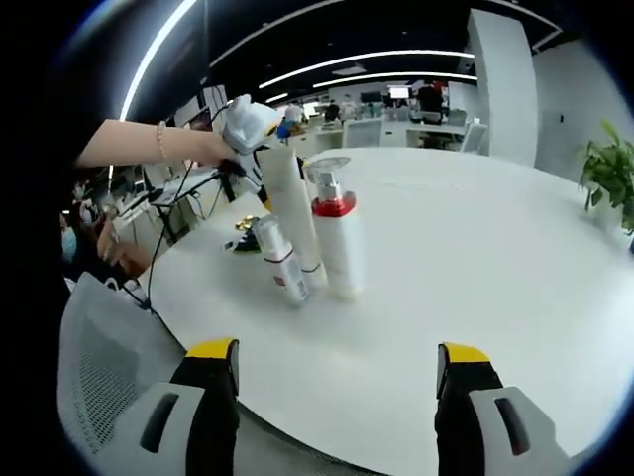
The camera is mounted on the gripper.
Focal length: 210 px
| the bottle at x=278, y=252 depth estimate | 21 centimetres |
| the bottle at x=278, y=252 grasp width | 3 centimetres |
